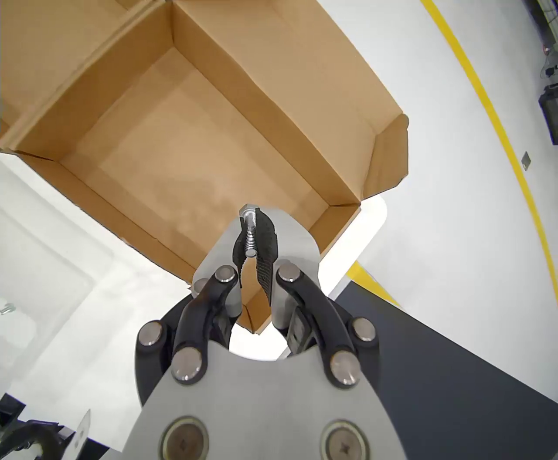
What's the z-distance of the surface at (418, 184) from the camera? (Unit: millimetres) around 1234 mm
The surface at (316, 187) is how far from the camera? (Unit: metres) around 0.314 m
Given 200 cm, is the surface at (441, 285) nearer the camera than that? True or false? true
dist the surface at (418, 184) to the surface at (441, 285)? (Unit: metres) around 0.776 m
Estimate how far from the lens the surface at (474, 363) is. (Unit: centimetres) around 53.6 cm
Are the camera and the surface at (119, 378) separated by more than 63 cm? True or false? false
